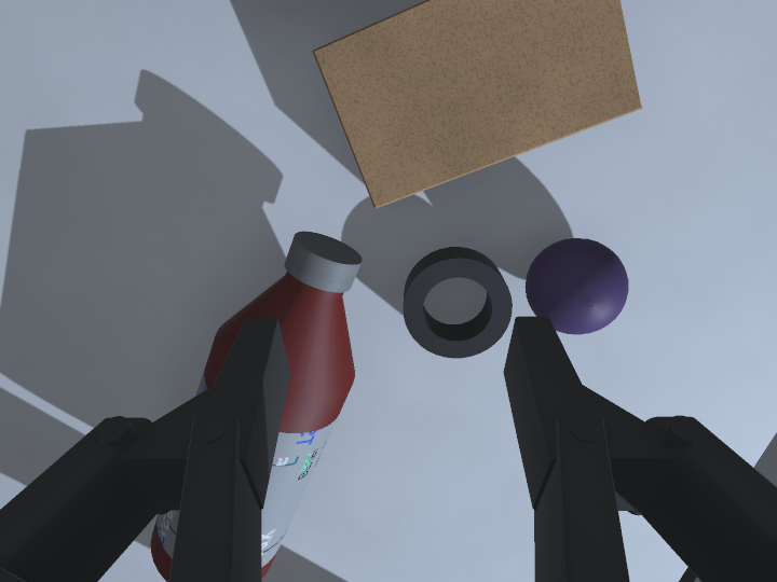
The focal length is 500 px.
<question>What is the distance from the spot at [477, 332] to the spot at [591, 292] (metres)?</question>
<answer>0.057</answer>
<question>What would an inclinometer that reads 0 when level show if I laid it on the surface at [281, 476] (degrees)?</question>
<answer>33</answer>
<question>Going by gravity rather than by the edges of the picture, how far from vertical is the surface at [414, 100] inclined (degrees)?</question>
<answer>90</answer>
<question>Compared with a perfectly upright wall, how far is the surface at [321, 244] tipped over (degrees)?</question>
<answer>0</answer>
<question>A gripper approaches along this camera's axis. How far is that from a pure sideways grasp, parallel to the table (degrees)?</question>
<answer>69</answer>
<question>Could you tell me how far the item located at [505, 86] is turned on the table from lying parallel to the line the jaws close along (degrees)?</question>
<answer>20</answer>
